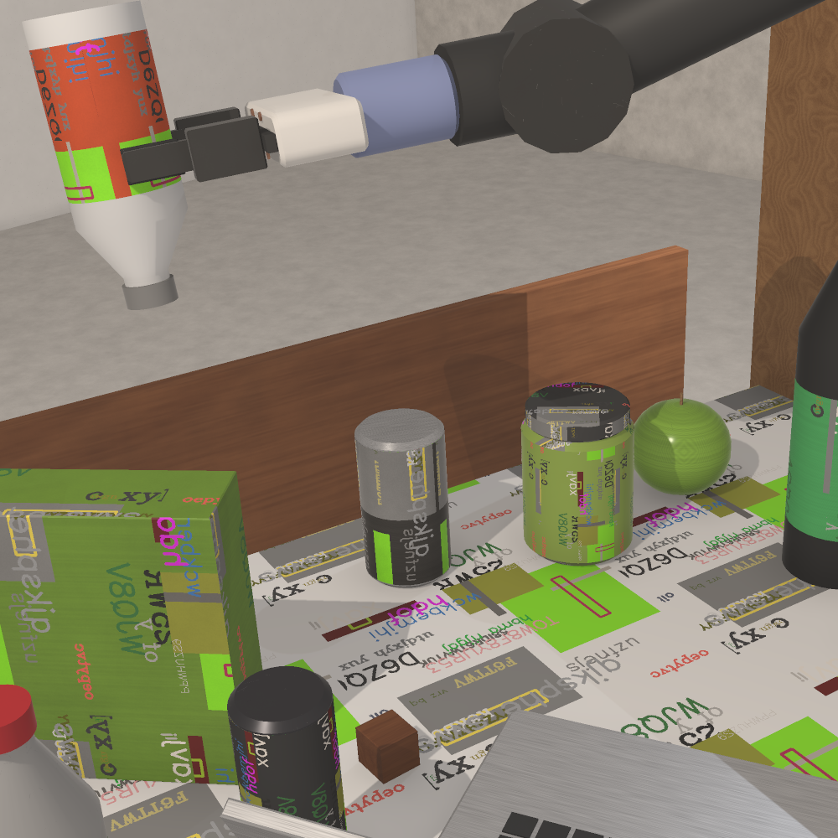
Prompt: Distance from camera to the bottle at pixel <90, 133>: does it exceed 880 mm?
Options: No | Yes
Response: No

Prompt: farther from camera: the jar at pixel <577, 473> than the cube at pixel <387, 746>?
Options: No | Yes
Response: Yes

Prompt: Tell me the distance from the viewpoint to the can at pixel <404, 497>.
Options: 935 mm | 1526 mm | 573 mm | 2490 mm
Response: 935 mm

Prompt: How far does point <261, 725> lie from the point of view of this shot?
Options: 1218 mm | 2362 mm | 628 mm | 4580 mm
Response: 628 mm

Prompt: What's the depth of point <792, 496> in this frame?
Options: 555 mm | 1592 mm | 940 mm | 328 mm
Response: 940 mm

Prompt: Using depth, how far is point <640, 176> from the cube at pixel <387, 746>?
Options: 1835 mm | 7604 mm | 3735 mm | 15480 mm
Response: 3735 mm

